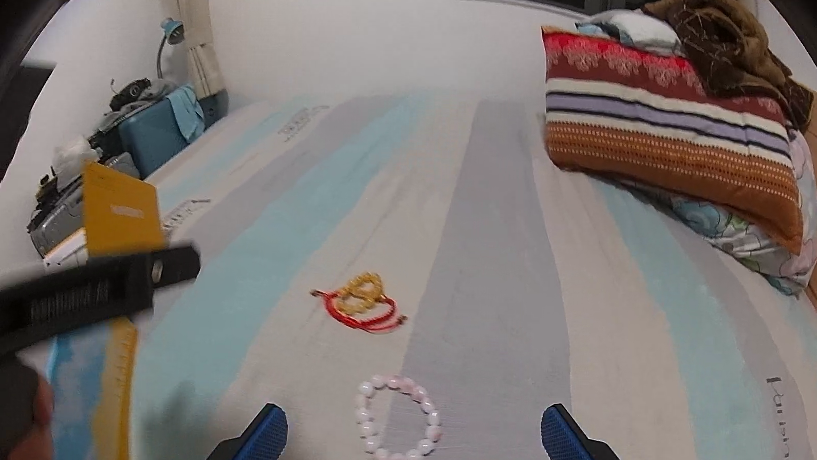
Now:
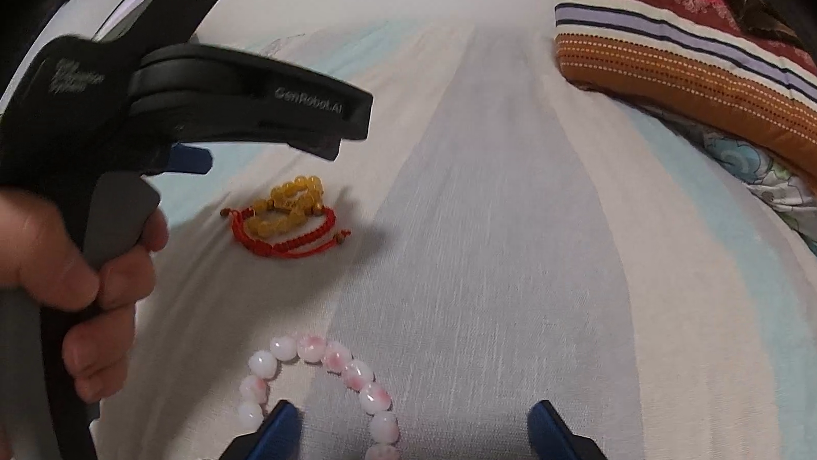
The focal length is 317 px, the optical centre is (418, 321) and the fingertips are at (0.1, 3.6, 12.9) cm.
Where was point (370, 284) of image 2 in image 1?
[422, 347]
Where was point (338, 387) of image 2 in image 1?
[407, 400]
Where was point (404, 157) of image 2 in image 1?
[431, 260]
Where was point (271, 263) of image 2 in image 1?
[357, 332]
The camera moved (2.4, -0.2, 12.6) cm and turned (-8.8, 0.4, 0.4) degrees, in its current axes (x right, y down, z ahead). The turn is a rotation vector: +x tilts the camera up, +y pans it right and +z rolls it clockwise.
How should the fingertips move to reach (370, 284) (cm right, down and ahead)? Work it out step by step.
Match in image 1: (422, 347)
Lens distortion: small
Without the rotation = (422, 347) rotated by (8.8, -0.4, -0.4) degrees = (420, 298)
Disparity in x = 420 − 370 = 50 px
Pixels from centre = 420 − 418 = 2 px
Depth = (focal length × move right − pixels from centre × move ahead) / disparity = (317 × 2.4 − 2 × 12.6) / 50 = (760.8 − 25.2) / 50 = 735.6 / 50 = 14.7 cm
Right of the camera = (x − centre x) × depth / focal length = (370 − 418) × 14.7 / 317 = -2.2 cm
Down from the camera = (y − centre y) × depth / focal length = (284 − 321) × 14.7 / 317 = -1.7 cm
From the fingertips = (right, down, depth) − fingertips = (-2.2, -1.7, 14.7) − (0.1, 3.6, 12.9) = (-2.3, -5.3, 1.8) cm
Between the fingers? no
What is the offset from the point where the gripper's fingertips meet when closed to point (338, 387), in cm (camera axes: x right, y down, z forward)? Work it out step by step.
Match in image 1: (407, 400)
Lens distortion: too large to triangulate
Depth by eye ≈ 12.2 cm
Right of the camera = (x − centre x) × depth / focal length = (338 − 418) × 12.2 / 317 = -3.1 cm
Down from the camera = (y − centre y) × depth / focal length = (387 − 321) × 12.2 / 317 = 2.5 cm
From the fingertips = (right, down, depth) − fingertips = (-3.1, 2.5, 12.2) − (0.1, 3.6, 12.9) = (-3.2, -1.1, -0.7) cm
Between the fingers? maybe
